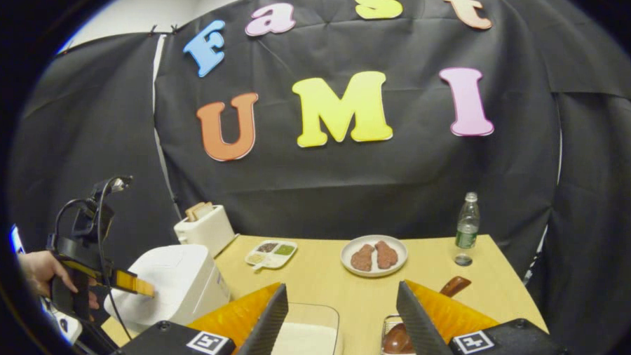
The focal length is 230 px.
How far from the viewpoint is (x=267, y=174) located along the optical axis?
3.041 feet

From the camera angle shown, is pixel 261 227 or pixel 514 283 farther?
pixel 261 227

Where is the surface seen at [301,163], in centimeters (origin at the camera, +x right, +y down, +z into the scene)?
(-5.4, -6.1, 88.3)

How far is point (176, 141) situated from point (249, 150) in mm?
393

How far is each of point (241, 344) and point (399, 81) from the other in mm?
893

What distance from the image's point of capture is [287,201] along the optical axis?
92.3 centimetres

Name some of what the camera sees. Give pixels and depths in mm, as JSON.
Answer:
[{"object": "wooden spoon", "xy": [397, 342], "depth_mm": 249}]

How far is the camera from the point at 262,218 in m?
0.97

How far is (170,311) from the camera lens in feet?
0.81

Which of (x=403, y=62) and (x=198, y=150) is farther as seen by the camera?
(x=198, y=150)

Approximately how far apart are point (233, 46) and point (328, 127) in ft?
2.23

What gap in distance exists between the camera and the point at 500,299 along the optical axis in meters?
0.31

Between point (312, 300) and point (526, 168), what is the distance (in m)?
0.95

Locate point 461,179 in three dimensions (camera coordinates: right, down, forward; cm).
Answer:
(53.8, -0.5, 70.8)

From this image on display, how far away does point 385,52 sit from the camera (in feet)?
2.37

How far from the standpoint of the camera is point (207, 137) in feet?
3.07

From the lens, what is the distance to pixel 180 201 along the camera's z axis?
37.51 inches
